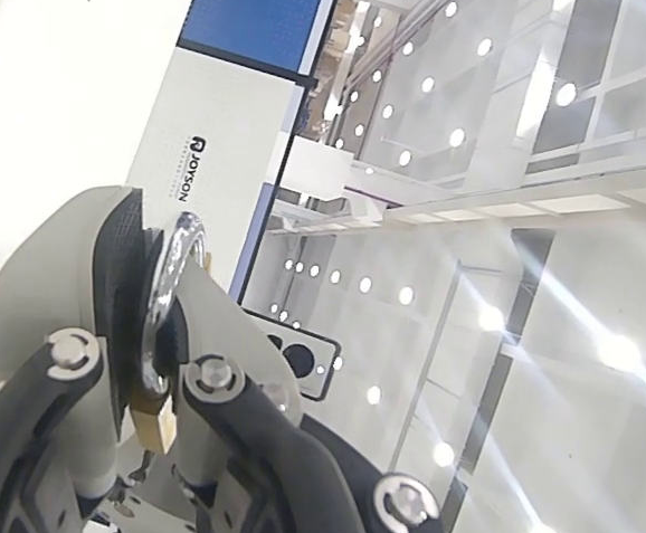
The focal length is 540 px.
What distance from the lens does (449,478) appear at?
7.357 m

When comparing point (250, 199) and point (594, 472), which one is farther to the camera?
point (594, 472)

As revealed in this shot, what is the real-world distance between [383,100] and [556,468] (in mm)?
5395

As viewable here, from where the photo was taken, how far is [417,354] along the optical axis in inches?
316.09

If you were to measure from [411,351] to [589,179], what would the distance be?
3.092 meters

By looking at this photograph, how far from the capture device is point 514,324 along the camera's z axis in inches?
274.97

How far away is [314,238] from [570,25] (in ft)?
14.779

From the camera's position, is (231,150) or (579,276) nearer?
(231,150)

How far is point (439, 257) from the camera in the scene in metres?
7.926

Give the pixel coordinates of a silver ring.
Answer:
(179, 264)

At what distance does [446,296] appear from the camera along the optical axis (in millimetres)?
7759

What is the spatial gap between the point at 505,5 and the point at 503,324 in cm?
387.1

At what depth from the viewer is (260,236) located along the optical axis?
10.359 feet

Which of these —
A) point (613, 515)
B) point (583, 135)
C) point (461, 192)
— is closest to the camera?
point (613, 515)

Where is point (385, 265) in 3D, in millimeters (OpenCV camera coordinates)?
(893, -22, 8702)

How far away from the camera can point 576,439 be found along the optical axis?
6.204 metres

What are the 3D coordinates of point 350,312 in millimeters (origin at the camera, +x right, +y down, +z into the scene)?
(411, 733, 9141)

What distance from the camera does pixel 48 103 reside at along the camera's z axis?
11.05 inches
